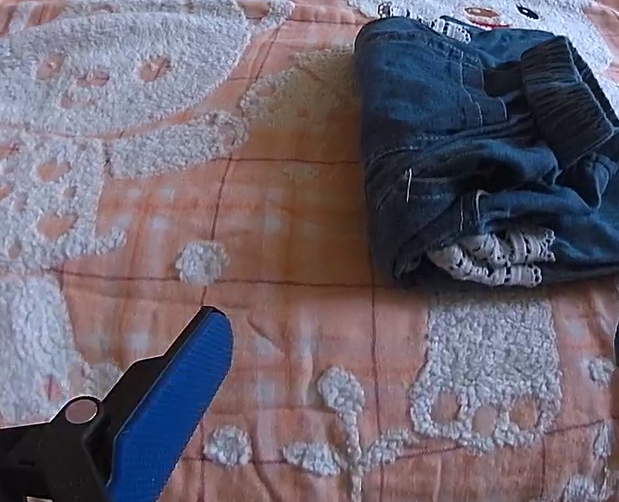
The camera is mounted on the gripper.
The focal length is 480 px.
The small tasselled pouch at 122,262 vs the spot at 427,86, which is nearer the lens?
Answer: Small tasselled pouch not visible
How far does the spot at 287,422 sit from the spot at 465,307?
Answer: Around 98 millimeters
Point to the compact folded bundle mid-blanket.
Answer: 505,155
Tell me how far into the scene the spot at 238,472 sits, measured from the camera.
Answer: Around 179 millimeters
